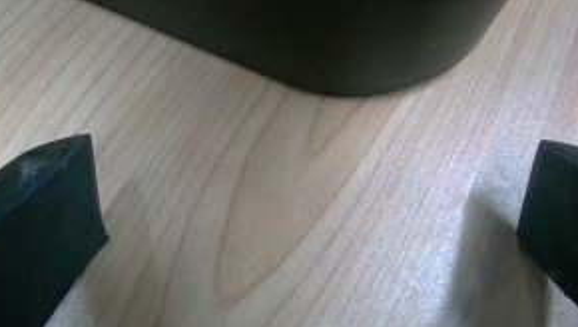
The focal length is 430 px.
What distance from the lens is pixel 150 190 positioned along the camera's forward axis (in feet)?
0.323

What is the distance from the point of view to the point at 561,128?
0.358ft

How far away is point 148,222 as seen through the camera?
0.314 feet

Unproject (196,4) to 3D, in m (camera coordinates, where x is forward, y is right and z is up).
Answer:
(0.095, -0.021, 0.036)

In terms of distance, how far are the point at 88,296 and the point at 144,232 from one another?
0.66 inches

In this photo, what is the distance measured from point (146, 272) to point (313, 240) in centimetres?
3.6

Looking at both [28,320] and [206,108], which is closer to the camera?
[28,320]

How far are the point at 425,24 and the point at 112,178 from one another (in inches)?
2.99

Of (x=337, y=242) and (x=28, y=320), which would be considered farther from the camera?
(x=337, y=242)

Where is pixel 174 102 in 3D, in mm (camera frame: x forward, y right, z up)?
(107, -29, 15)

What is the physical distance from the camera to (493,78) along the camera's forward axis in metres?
0.114

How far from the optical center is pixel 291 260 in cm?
9.4

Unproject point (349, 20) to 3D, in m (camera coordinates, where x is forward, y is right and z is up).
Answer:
(0.083, 0.012, 0.027)

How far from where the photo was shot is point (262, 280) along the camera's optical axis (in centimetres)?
9.2

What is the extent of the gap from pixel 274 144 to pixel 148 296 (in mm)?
43

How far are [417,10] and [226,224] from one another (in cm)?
5.9

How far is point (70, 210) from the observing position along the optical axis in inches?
2.82

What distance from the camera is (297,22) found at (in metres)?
0.086

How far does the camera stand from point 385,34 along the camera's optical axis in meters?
0.086

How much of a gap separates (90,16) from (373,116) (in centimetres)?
8.2
